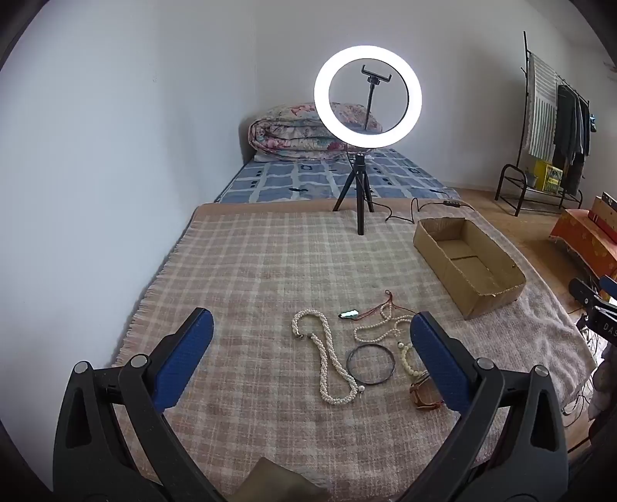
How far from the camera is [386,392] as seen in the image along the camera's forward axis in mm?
266

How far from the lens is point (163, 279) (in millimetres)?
442

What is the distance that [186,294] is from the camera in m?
0.414

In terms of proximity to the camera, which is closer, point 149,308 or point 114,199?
point 114,199

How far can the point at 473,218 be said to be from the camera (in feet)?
2.172

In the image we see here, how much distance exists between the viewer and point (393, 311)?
38.3 cm

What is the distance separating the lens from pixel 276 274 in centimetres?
47.2

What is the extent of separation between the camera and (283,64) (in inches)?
53.49

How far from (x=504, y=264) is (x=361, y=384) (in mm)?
413

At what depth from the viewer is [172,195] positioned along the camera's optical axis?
1.825 ft

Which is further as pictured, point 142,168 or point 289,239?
point 289,239

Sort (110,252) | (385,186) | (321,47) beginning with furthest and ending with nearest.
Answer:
(321,47) > (385,186) > (110,252)

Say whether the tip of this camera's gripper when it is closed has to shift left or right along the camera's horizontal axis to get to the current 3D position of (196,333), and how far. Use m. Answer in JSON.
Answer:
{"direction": "left", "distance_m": 0.049}

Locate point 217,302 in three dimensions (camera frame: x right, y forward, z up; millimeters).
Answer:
(-168, 403, -108)

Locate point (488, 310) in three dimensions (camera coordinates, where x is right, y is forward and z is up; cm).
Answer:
(33.2, 33.8, -12.4)

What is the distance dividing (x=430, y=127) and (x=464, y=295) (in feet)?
5.869

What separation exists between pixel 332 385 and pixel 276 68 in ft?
6.046

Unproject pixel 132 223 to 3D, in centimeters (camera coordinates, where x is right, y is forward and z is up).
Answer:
(-36.5, 39.1, 4.3)

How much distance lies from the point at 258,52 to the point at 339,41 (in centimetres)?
59.8

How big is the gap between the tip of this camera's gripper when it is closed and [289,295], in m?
0.301

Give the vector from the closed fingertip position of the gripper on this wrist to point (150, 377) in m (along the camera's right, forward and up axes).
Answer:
(-0.054, -0.073, -0.011)

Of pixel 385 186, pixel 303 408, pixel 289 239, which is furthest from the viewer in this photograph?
pixel 385 186

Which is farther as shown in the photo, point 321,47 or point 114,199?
point 321,47

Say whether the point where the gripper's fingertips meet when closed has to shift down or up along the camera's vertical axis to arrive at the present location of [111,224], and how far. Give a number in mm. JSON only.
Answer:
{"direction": "up", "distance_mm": 70}

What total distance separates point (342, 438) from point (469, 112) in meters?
2.317

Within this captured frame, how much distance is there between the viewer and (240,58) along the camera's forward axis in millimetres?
1010

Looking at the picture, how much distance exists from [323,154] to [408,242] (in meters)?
0.900
